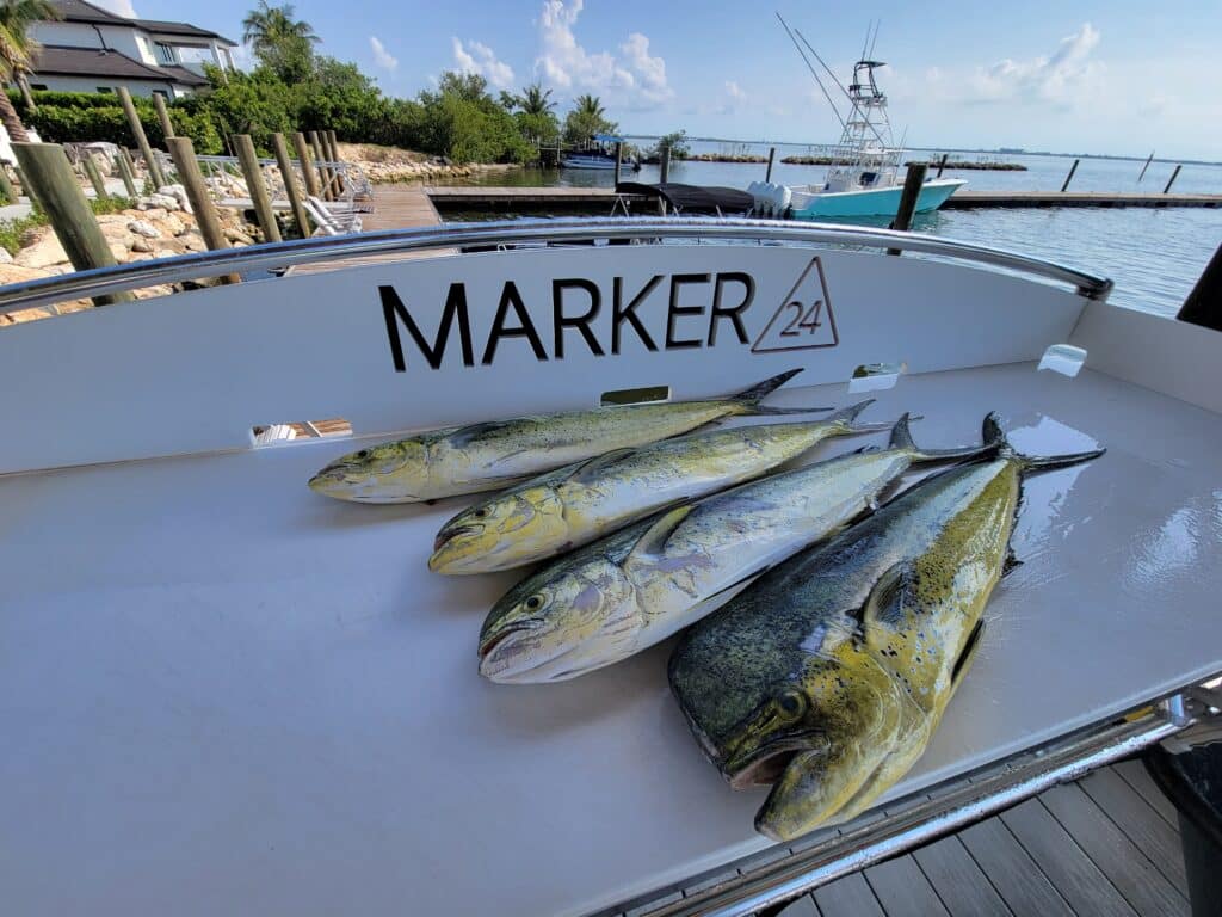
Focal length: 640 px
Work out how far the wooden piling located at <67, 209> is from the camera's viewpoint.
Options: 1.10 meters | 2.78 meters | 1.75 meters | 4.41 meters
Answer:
4.41 meters
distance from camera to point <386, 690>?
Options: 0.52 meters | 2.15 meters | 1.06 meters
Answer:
2.15 meters
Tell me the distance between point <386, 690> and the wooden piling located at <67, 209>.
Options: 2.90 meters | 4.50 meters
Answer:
4.50 meters
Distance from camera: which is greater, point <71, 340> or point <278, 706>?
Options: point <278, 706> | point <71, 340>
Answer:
point <71, 340>
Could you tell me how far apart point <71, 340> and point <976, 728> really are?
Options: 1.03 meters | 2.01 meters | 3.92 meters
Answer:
3.92 meters
